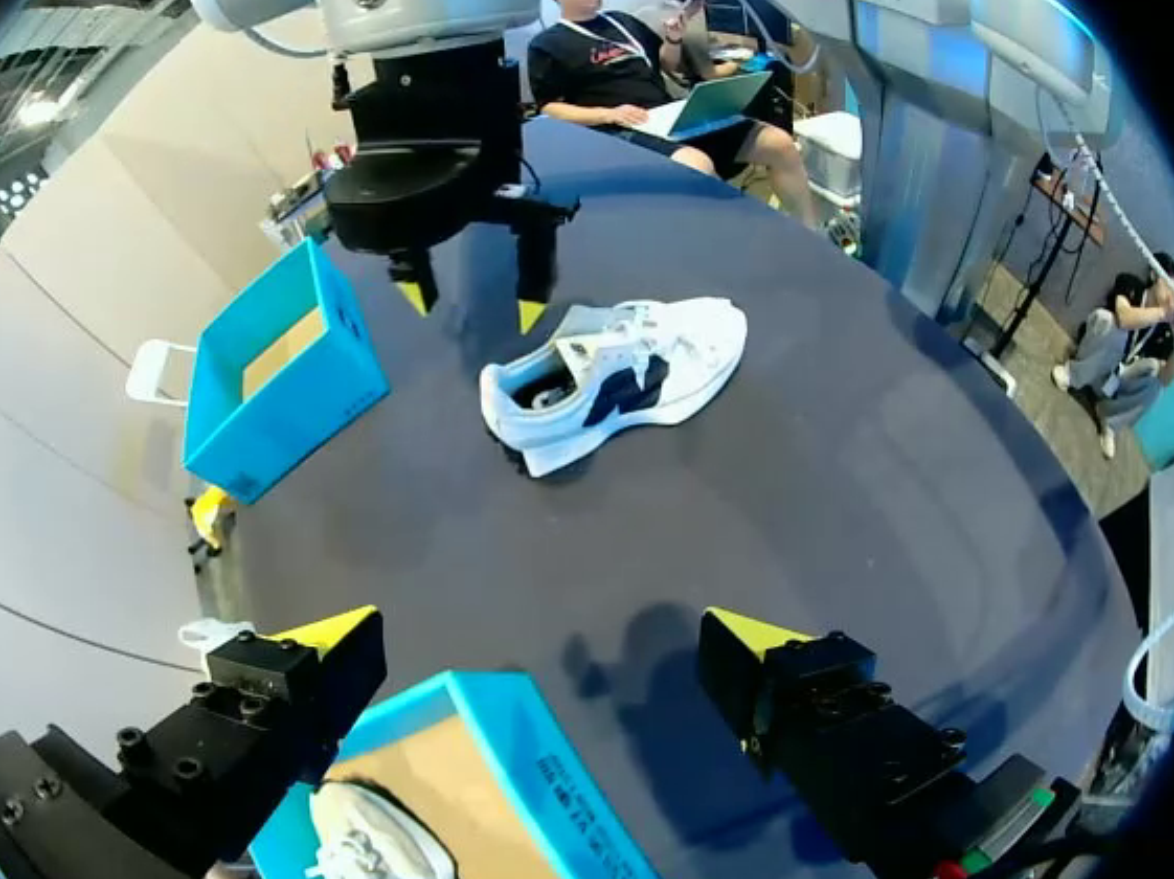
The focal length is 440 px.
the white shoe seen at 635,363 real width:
122 mm
